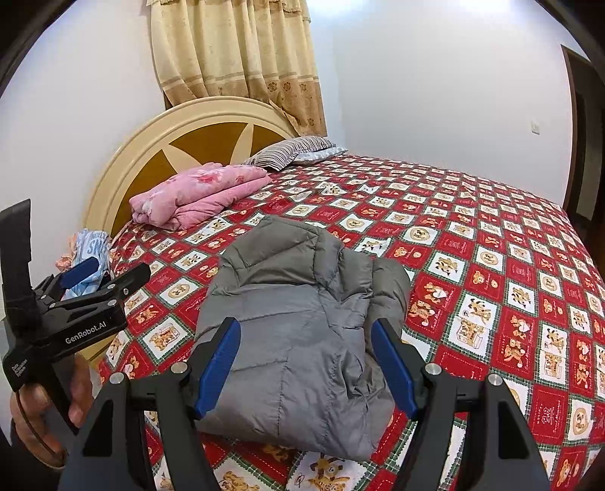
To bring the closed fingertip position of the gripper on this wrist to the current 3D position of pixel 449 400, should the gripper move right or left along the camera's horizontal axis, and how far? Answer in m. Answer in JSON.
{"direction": "right", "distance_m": 0.048}

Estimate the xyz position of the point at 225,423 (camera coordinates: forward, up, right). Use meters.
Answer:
(0.151, -0.138, -0.068)

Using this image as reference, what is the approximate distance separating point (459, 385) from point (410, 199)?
75.9 cm

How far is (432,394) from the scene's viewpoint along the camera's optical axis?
64mm

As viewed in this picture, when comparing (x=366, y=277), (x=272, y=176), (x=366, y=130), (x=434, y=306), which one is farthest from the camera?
(x=366, y=130)

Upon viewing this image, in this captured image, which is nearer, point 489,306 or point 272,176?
point 489,306

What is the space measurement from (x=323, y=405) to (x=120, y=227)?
48.00 inches

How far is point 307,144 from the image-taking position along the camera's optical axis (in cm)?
134.6

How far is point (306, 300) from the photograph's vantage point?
262 millimetres

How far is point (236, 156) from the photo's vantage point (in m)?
1.311

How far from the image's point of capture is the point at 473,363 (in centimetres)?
23.9

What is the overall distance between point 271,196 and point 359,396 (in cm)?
79.5

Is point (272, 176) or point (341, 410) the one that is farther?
point (272, 176)

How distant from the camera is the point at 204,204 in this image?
73.4cm

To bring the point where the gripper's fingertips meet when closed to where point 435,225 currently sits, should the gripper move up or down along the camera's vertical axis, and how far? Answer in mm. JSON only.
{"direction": "up", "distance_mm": 129}

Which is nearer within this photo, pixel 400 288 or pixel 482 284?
pixel 400 288

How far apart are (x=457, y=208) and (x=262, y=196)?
0.708 m

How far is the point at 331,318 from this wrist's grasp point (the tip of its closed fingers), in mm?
112

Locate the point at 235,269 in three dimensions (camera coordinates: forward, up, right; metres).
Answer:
(0.331, -0.014, -0.104)

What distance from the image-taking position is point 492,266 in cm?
38.7

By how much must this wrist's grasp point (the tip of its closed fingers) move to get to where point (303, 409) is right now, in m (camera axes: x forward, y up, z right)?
(0.020, -0.076, -0.004)

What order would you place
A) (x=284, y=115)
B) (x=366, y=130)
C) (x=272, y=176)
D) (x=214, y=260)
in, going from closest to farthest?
(x=214, y=260)
(x=272, y=176)
(x=284, y=115)
(x=366, y=130)

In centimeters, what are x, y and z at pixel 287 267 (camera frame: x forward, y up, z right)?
(30.1, -1.0, -2.5)

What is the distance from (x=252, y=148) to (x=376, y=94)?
4.471 feet

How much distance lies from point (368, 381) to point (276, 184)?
947 mm

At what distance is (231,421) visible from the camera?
149 millimetres

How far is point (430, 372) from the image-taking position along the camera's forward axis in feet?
0.239
